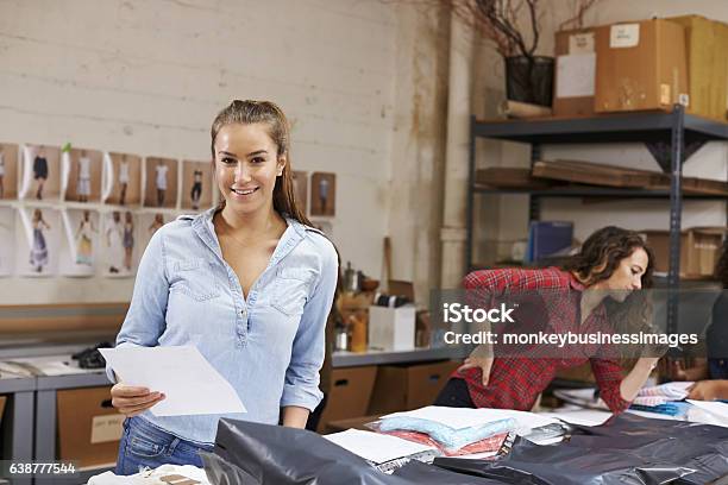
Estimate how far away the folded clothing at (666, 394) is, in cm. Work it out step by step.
Edge pixels: (633, 400), (688, 390)
Actual span: about 17.5 cm
Span in the image = sqrt((688 - 633)^2 + (400 - 390)^2) = 56 px
Focal length: about 1050 px
Depth = focal length * actual span / span in the image = 1050 * 17.5 / 56 = 328.1 cm
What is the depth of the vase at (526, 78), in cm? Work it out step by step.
Edge pixels: (535, 55), (535, 105)
Actual span: about 24.6 cm
Span in the image = 105 - 55 = 50 px
Depth = focal length * actual span / span in the image = 1050 * 24.6 / 50 = 516.6 cm
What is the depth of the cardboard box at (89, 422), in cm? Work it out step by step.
Edge pixels: (89, 387), (89, 467)
Actual span: about 29.8 cm
Span in the image = 467 - 387 = 80 px
Depth = focal length * actual span / span in the image = 1050 * 29.8 / 80 = 391.1 cm
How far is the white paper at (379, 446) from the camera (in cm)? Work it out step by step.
Edge pixels: (333, 433), (434, 454)
Actual span: about 22.1 cm
Span in the image = sqrt((434 - 333)^2 + (454 - 433)^2) = 103 px
Depth = focal length * actual span / span in the image = 1050 * 22.1 / 103 = 225.3 cm
